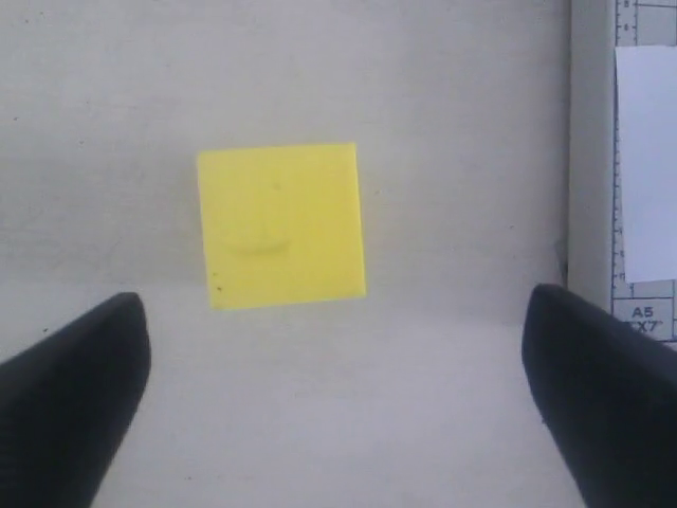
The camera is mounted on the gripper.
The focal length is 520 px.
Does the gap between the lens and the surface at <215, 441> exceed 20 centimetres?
Yes.

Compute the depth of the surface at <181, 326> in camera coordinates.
Roughly 25.2 centimetres.

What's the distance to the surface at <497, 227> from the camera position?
Roughly 26.7 centimetres.

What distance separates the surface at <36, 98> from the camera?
Roughly 25.1 centimetres.

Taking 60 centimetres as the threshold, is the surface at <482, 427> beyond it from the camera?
No.

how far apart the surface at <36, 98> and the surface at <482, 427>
Roughly 27.0 centimetres.

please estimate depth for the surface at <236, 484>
Roughly 25.3 centimetres.

